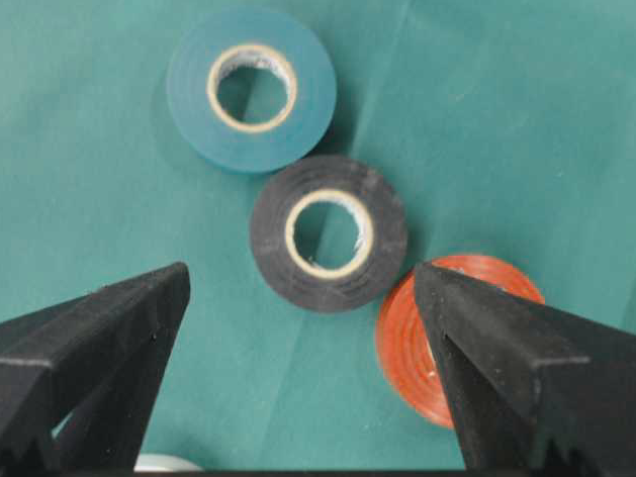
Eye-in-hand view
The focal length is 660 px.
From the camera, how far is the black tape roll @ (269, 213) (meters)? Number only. 0.265
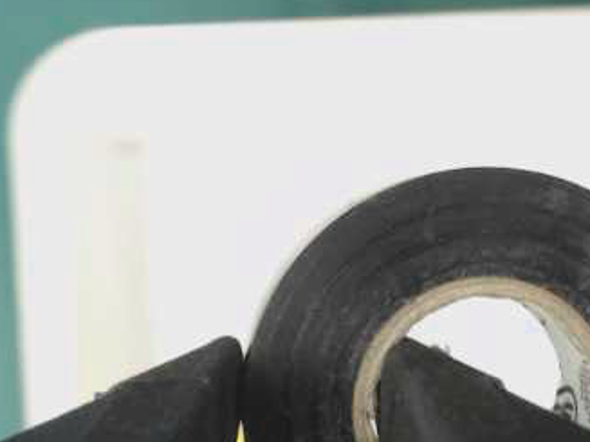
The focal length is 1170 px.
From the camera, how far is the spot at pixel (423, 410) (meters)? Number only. 0.119
